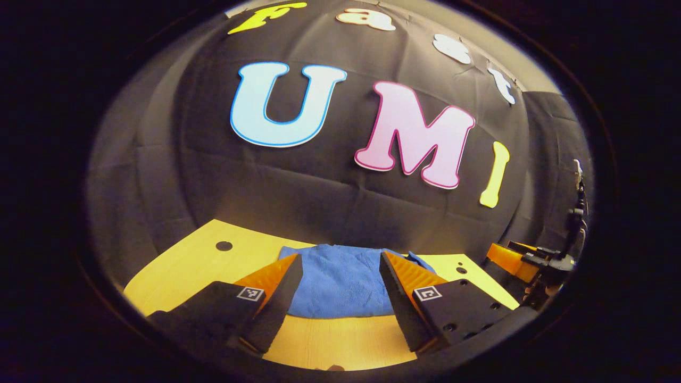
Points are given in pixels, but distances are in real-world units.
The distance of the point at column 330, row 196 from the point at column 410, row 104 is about 36 cm.
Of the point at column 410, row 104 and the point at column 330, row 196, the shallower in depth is the point at column 410, row 104.
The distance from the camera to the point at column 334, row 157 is 42 cm.
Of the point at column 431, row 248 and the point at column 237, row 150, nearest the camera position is the point at column 237, row 150.
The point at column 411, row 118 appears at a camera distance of 37 cm.
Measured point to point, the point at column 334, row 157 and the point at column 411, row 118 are 23 cm apart.
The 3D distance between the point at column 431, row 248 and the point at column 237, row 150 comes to 77 cm.
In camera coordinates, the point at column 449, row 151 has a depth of 39 cm.
